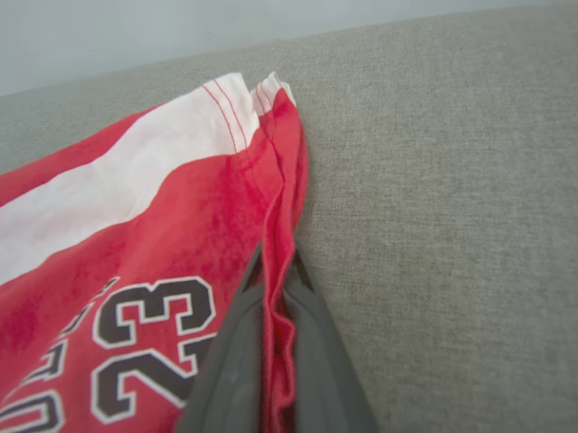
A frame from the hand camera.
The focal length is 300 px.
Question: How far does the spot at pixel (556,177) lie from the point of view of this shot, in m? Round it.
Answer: 0.10 metres

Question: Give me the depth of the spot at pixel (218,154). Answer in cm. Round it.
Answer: 13 centimetres

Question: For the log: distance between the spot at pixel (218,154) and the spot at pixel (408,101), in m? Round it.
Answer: 0.09 metres

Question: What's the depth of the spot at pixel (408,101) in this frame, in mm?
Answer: 139 millimetres

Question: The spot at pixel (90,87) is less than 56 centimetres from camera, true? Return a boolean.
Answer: true

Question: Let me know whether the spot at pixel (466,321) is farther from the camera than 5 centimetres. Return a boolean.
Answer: true

